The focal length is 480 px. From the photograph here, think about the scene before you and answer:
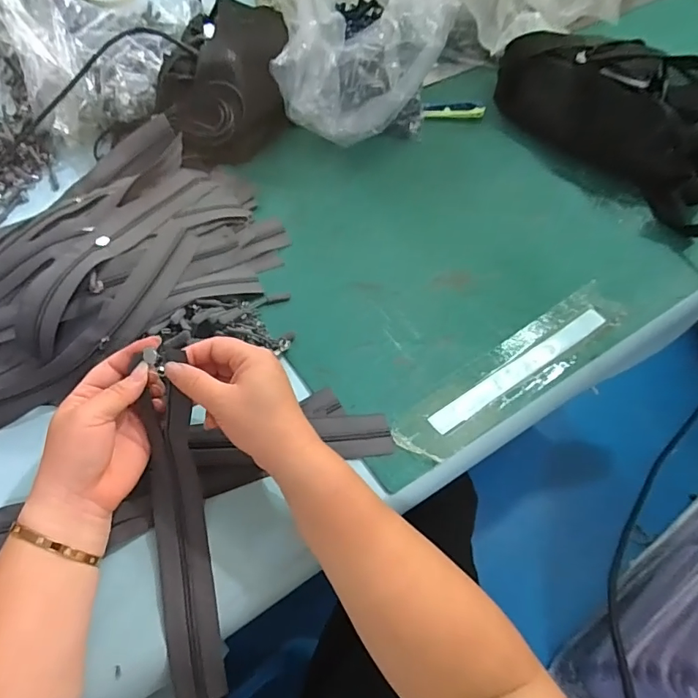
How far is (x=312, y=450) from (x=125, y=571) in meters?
0.18

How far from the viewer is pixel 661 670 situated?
30.94 inches

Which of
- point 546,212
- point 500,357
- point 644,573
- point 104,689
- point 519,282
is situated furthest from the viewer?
point 644,573

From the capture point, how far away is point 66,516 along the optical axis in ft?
0.95

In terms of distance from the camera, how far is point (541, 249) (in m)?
0.56

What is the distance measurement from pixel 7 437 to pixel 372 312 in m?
0.36

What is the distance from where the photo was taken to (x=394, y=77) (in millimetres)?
574

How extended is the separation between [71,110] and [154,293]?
294 millimetres

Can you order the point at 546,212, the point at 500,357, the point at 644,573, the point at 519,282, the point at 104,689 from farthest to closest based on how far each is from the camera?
the point at 644,573, the point at 546,212, the point at 519,282, the point at 500,357, the point at 104,689

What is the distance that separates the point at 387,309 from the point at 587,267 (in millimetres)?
215

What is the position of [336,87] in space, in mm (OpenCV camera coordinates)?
(-20, -300, 593)

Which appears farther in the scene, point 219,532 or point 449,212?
point 449,212

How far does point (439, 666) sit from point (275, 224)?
0.44m

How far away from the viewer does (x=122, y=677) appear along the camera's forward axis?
299 millimetres

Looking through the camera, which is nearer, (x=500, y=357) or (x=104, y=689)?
(x=104, y=689)

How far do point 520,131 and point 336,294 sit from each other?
342mm

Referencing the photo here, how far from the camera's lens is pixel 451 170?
0.63m

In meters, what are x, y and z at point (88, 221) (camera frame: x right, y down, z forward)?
(-0.253, -0.122, 0.444)

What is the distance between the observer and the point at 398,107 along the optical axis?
0.57m

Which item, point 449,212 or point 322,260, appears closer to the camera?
point 322,260

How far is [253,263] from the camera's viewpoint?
50.5 centimetres

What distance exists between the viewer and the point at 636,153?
0.60m

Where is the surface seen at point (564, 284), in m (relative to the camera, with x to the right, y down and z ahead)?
(0.214, -0.062, 0.530)
